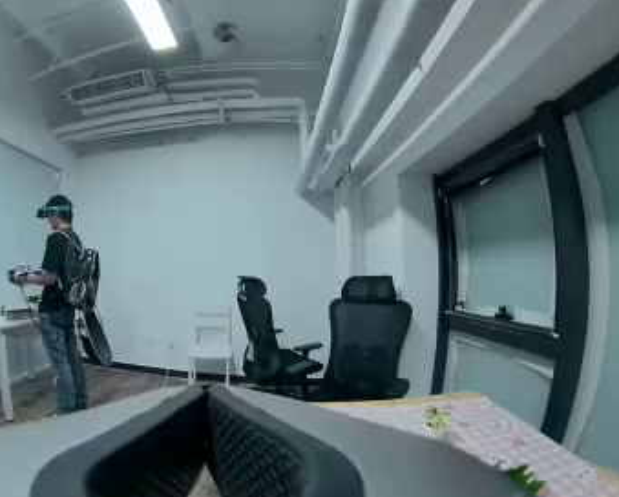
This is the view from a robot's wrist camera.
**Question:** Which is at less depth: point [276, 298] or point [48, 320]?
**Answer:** Point [48, 320].

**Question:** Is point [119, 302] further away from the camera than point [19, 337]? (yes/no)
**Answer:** Yes.

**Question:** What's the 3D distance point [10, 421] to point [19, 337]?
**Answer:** 0.66 meters.

